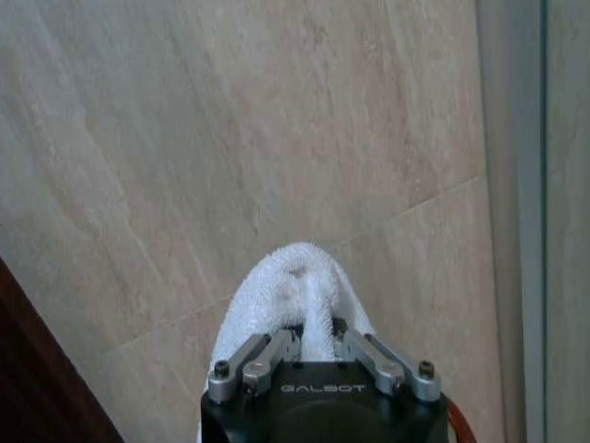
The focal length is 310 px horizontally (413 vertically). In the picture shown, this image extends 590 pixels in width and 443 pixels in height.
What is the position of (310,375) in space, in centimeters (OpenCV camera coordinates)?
(0.7, 5.1, 13.3)

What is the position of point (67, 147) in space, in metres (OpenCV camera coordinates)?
(-0.242, -0.058, 0.323)

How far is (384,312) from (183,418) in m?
0.309

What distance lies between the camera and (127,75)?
307 millimetres

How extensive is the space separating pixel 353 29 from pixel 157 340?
0.366m

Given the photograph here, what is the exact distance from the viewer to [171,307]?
0.385m

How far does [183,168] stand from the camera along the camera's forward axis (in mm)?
338

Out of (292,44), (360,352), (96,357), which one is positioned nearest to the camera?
(360,352)

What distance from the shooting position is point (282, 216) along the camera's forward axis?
1.175 ft

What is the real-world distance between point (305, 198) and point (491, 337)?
0.305m

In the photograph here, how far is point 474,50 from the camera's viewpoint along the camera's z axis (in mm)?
315

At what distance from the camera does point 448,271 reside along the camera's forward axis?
0.389 meters

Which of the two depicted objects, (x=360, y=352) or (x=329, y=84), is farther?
(x=329, y=84)

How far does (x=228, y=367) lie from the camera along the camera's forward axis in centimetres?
12.4

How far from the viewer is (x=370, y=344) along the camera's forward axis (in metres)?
0.148

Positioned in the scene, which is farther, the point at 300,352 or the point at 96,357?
the point at 96,357

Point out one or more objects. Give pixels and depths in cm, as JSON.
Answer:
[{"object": "white terry cloth", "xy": [299, 287], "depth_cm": 17.5}]

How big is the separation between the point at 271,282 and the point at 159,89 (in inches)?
8.94
